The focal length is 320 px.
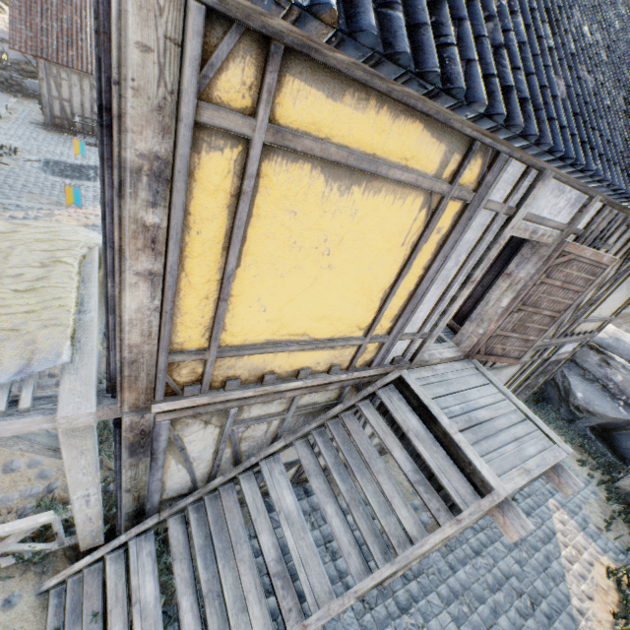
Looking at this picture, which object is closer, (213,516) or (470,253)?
(470,253)

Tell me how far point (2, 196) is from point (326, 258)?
42.0 ft

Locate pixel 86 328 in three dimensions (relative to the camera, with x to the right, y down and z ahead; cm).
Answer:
(-235, 14, 323)

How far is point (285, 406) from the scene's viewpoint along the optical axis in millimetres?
3824

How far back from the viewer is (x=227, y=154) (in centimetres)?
181

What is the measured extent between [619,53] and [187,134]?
5.83m

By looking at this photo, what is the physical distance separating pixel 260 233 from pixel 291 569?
5077mm

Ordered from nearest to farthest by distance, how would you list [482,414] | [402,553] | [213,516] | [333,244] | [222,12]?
[222,12], [333,244], [402,553], [213,516], [482,414]

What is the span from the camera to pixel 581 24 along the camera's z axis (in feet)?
10.3

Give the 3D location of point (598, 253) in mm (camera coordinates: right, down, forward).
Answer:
(3962, -858, 4395)

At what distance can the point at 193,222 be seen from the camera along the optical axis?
1.97 m

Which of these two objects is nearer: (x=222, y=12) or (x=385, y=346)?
(x=222, y=12)

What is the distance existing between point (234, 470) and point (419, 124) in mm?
4211

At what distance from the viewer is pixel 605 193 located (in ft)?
9.48

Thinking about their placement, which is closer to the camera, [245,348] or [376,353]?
[245,348]

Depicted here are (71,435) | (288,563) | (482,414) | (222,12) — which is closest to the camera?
(222,12)

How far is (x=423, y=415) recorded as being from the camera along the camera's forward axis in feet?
13.2

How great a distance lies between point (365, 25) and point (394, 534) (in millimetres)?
4044

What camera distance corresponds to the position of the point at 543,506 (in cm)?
730

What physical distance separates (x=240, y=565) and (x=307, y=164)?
13.3ft

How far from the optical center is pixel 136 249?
1.92 m

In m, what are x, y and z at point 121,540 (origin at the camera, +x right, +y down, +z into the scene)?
(-2.37, 2.77, 3.86)

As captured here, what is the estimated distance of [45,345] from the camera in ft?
9.32
